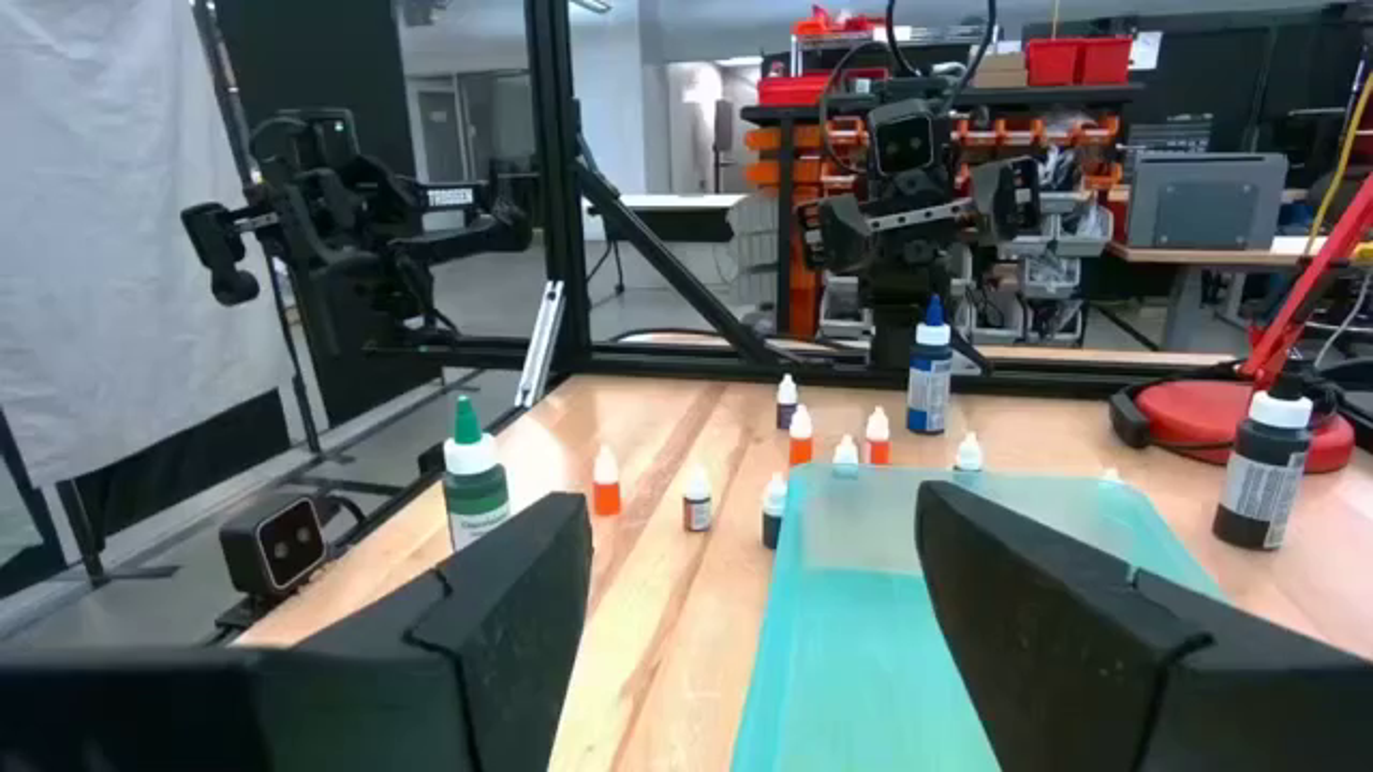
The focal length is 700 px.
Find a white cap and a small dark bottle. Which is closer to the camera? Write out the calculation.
White cap: at (970, 451), depth ≈ 49.5 cm
Small dark bottle: at (1266, 468), depth ≈ 40.8 cm
Comparison: 40.8 < 49.5
Closer: small dark bottle
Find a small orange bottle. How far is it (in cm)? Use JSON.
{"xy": [803, 432], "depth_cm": 54.9}
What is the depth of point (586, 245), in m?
0.771
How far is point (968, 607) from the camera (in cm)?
9.0
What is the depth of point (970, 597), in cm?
8.9
